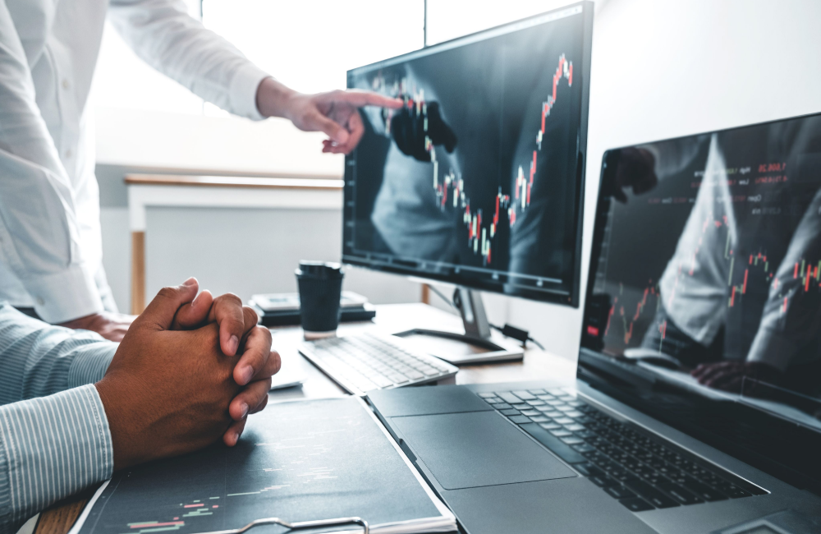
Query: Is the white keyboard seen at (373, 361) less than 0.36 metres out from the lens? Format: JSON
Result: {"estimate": false}
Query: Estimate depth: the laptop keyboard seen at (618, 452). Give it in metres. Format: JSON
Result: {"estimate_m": 0.469}
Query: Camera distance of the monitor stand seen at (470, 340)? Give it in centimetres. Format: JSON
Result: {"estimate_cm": 82.2}
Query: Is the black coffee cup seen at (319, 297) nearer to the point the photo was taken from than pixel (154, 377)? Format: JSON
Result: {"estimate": false}
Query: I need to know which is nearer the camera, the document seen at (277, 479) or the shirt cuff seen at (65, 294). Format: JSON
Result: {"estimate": "document"}
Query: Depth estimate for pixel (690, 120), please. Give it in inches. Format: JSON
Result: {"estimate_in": 29.7}
